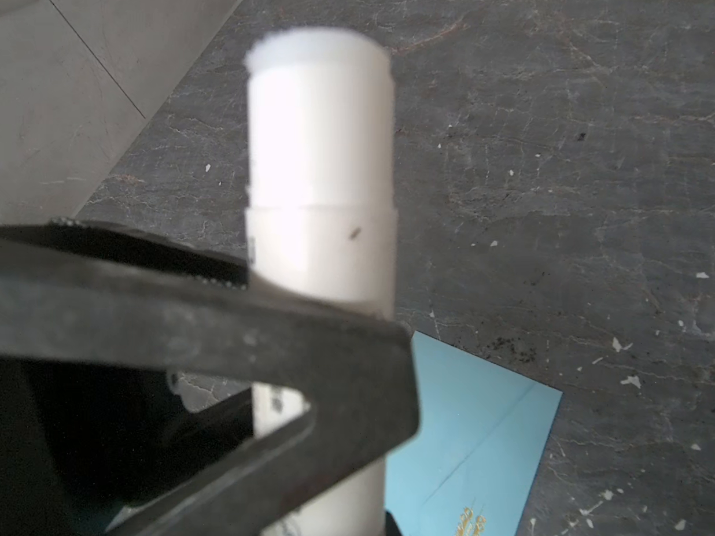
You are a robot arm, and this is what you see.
Operator: Suppose we store range-from-camera for the envelope located at (x=463, y=469) and the white glue stick located at (x=320, y=216). Which gets the maximum of the two ranges, the white glue stick located at (x=320, y=216) or the envelope located at (x=463, y=469)?
Robot: the envelope
Operator: Would the lens need a longer focus distance for the white glue stick located at (x=320, y=216) than for the envelope located at (x=463, y=469)?
Robot: no
Operator: Were the envelope located at (x=463, y=469) swapped with the white glue stick located at (x=320, y=216), would the envelope located at (x=463, y=469) move toward the left side of the frame?
Robot: yes
Operator: If this photo were printed on thin paper and held up to a light, would the white glue stick located at (x=320, y=216) look to the right or left of the envelope located at (x=463, y=469) when seen from the back?
Robot: right
Operator: If paint floods the photo upward from the bottom, does the white glue stick located at (x=320, y=216) stay clear of it longer than the envelope located at (x=463, y=469)?
Robot: yes
